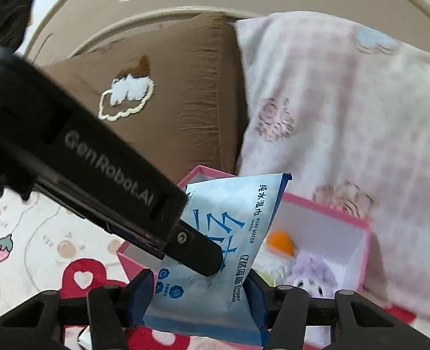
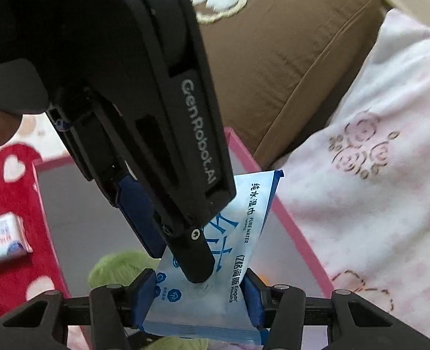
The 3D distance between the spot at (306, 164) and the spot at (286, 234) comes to 8.8cm.
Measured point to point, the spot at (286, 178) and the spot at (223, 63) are 15.4cm apart.
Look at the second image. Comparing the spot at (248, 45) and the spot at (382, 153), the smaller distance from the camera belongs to the spot at (382, 153).
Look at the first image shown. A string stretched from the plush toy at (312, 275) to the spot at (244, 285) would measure 28.9cm.
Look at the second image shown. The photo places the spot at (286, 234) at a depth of 26.4cm.
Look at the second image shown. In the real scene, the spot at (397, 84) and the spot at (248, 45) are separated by 17.0cm, point to point.
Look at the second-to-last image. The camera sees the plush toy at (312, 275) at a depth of 36.4cm.
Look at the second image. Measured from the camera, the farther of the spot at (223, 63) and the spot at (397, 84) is the spot at (223, 63).
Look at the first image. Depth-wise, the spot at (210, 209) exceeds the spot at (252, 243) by 2.0cm.
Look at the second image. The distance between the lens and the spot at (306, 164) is 30.4cm.
